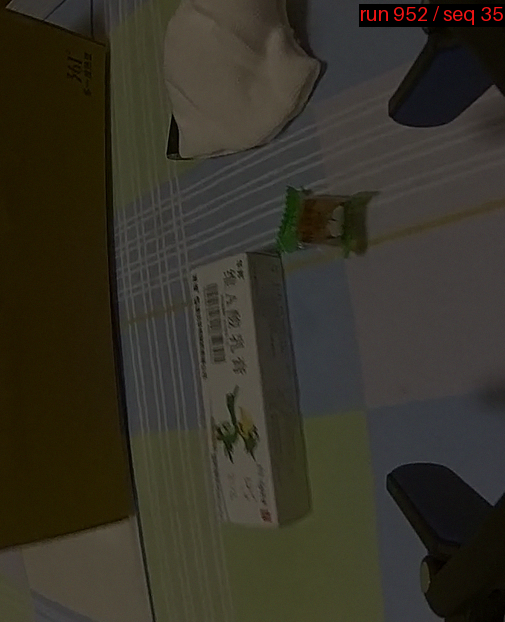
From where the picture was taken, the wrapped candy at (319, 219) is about two hundred forty-three millimetres away.
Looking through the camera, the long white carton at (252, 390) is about two hundred forty-nine millimetres away.
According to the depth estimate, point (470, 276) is two hundred ten millimetres from the camera.
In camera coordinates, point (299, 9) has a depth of two hundred sixty-seven millimetres.
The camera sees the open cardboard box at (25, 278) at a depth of three hundred five millimetres.
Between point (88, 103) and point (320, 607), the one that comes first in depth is point (320, 607).
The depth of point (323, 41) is two hundred fifty-seven millimetres.
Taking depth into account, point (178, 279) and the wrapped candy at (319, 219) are one hundred nine millimetres apart.
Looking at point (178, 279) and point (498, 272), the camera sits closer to point (498, 272).
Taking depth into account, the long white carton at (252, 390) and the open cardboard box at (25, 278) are one hundred fifty-one millimetres apart.
